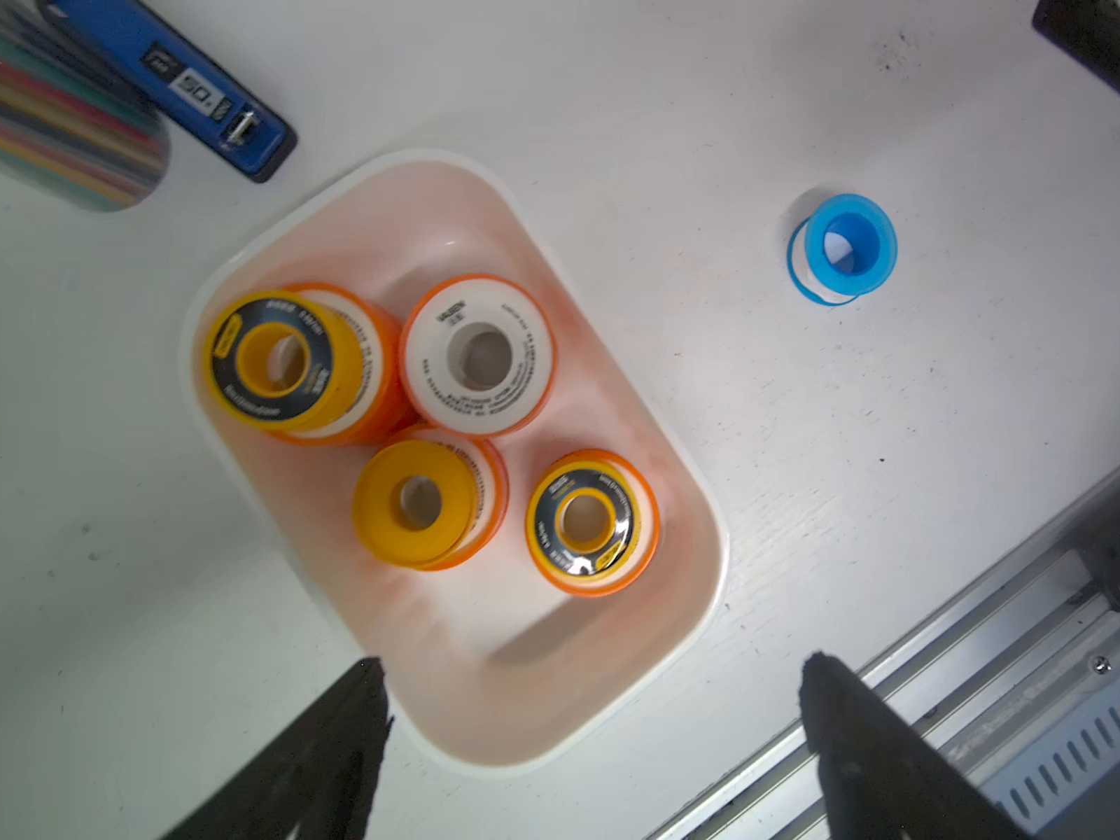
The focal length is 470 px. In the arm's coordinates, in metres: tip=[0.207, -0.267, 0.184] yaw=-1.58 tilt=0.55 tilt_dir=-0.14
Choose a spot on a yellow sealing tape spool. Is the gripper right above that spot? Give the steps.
Yellow sealing tape spool: at (410, 529)
Where the gripper would land: (590, 548)
Offset right in the picture: about -0.087 m
Offset up in the picture: about 0.009 m
Picture right, in the arm's axes = (cos(yaw), sin(yaw)) = (cos(-1.58), sin(-1.58)) = (-0.009, -1.000)
Picture up, in the arm's axes = (-sin(yaw), cos(yaw)) = (1.000, -0.009)
Move = offset right * picture right + offset up * picture up = -0.087 * (-0.009, -1.000) + 0.009 * (1.000, -0.009) = (0.010, 0.087) m
Target = tip + move = (0.207, -0.267) + (0.010, 0.087) = (0.217, -0.180) m
Length of the move = sqrt(0.010^2 + 0.087^2) = 0.088 m
Lined up (within 0.02 m)? 0.088 >= 0.02, so no
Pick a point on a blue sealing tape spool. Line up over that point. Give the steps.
Blue sealing tape spool: at (835, 281)
Where the gripper would land: (590, 548)
Offset right in the picture: about 0.136 m
Offset up in the picture: about 0.130 m
Picture right, in the arm's axes = (cos(yaw), sin(yaw)) = (cos(-1.58), sin(-1.58)) = (-0.009, -1.000)
Picture up, in the arm's axes = (-sin(yaw), cos(yaw)) = (1.000, -0.009)
Move = offset right * picture right + offset up * picture up = 0.136 * (-0.009, -1.000) + 0.130 * (1.000, -0.009) = (0.129, -0.137) m
Target = tip + move = (0.207, -0.267) + (0.129, -0.137) = (0.336, -0.404) m
Length of the move = sqrt(0.129^2 + (-0.137)^2) = 0.188 m
Lined up before the move (within 0.02 m)? 0.188 >= 0.02, so no
